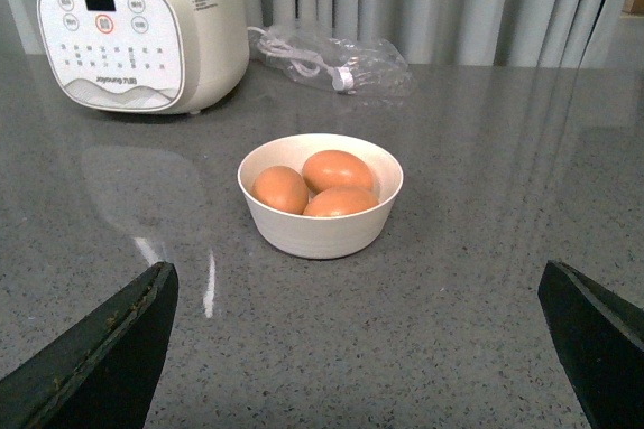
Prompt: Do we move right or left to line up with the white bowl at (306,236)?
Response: Left

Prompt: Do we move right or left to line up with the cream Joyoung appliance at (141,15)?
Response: Left

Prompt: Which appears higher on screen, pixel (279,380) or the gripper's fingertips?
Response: The gripper's fingertips

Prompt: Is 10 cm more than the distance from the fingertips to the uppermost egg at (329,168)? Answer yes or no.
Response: No

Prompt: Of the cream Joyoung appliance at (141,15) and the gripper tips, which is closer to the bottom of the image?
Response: The gripper tips

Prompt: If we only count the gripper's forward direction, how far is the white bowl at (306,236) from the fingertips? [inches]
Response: Approx. 6.2 in

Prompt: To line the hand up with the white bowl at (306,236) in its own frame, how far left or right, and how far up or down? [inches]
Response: Left 0.5 in / down 4.4 in

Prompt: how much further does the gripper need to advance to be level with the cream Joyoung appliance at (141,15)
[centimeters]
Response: Approx. 37.6 cm

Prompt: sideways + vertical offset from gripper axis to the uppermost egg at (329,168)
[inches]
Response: Right 0.1 in / down 4.0 in

